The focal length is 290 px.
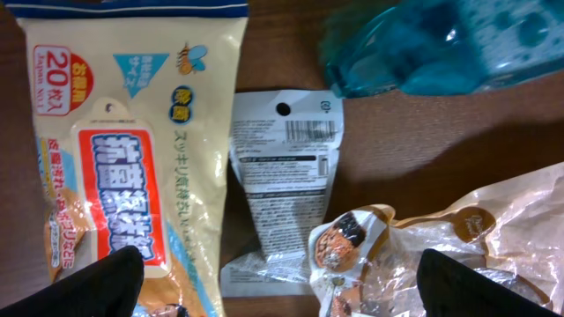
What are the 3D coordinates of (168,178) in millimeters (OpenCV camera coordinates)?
(-61, 11, 157)

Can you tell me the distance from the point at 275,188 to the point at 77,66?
132 mm

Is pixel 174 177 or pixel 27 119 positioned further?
pixel 27 119

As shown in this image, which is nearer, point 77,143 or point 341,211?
point 77,143

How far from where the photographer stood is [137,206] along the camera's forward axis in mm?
165

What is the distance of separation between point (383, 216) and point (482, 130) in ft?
0.318

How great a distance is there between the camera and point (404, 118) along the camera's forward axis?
0.195 metres

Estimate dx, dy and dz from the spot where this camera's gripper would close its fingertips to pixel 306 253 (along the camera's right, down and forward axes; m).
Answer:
(0.017, 0.025, 0.084)

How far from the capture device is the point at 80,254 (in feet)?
0.568

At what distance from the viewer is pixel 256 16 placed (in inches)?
7.13

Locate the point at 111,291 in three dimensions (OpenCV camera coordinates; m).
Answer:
(-0.046, 0.037, 0.078)

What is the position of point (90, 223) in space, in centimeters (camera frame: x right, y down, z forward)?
(-11.3, 3.9, 16.9)

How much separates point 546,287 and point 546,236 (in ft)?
0.124

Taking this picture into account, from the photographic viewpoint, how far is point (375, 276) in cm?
18.3

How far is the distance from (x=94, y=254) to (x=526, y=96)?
0.983 ft

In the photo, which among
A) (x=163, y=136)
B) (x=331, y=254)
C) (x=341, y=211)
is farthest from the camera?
(x=341, y=211)

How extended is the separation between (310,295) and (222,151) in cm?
13.5

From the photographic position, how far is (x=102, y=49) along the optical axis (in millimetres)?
158

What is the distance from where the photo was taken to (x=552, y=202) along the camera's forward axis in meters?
0.174

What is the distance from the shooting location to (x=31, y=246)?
0.682 ft

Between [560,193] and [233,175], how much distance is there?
20.6 cm

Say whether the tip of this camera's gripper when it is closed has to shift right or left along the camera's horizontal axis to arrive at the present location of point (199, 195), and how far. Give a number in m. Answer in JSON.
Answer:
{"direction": "left", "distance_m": 0.044}

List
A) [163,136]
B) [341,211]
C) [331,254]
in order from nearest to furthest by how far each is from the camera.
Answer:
[163,136], [331,254], [341,211]

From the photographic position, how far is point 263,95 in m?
0.185

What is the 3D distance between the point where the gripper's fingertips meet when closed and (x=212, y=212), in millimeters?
77

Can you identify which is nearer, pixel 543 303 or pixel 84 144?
pixel 84 144

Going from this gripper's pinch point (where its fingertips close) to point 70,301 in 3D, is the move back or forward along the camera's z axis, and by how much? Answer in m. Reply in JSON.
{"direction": "back", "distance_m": 0.031}
